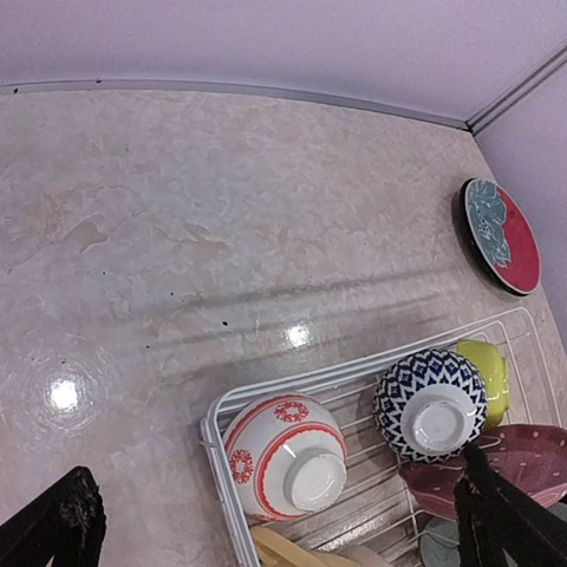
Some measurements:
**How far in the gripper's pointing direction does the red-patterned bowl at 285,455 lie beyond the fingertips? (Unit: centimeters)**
Estimated 13.4 cm.

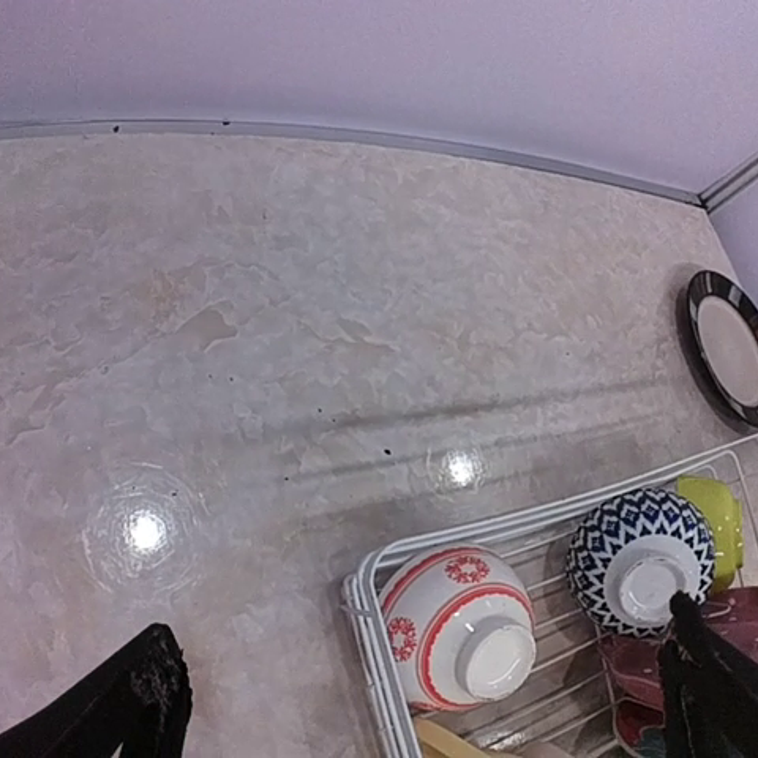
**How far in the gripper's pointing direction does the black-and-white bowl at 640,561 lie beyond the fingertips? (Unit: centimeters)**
Estimated 18.5 cm.

